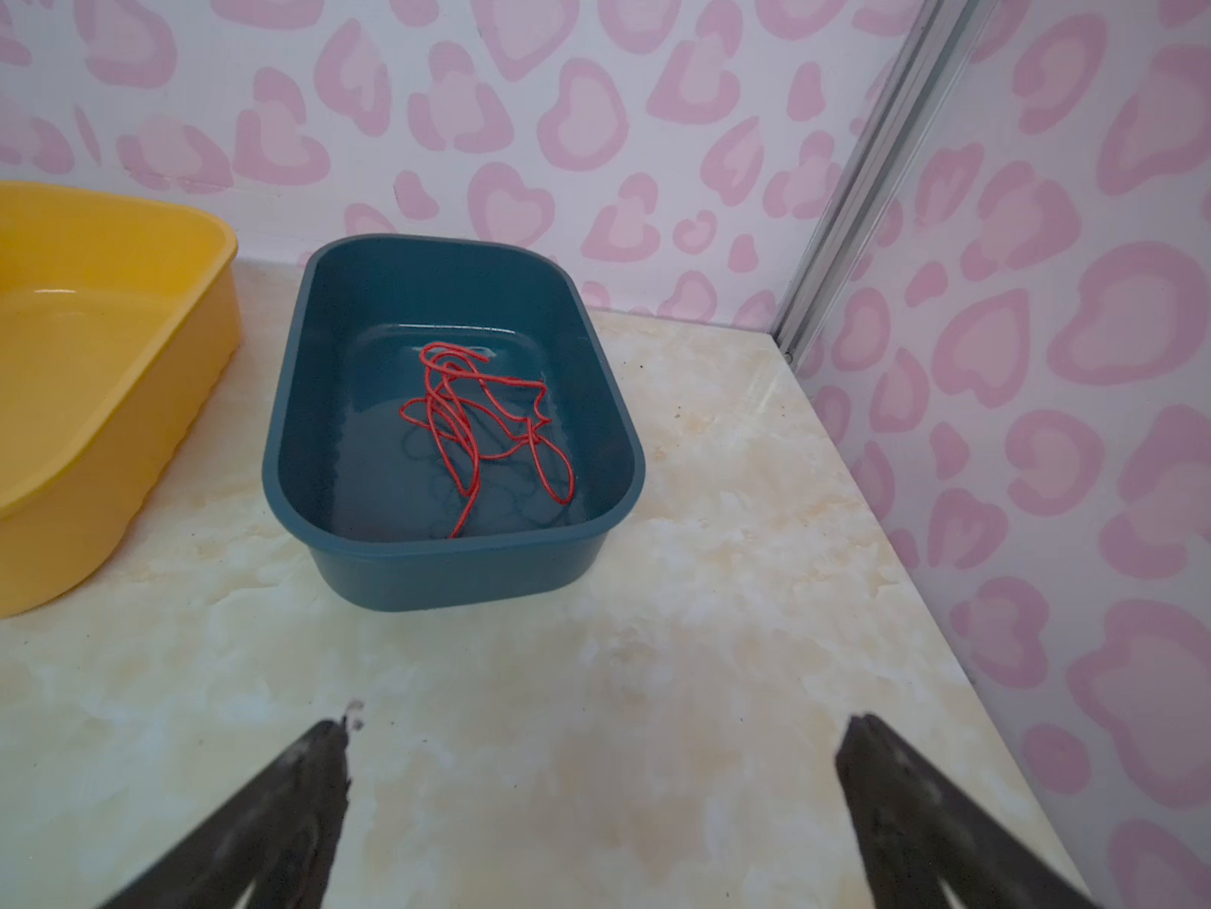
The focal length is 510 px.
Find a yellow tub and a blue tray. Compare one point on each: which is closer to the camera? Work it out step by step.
Yellow tub: pixel (55, 313), depth ≈ 31.6 cm
Blue tray: pixel (363, 497), depth ≈ 27.3 cm
Compare the depths: 27.3 < 31.6
Closer: blue tray
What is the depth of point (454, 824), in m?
0.192
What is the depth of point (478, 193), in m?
0.425
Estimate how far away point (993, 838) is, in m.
0.065
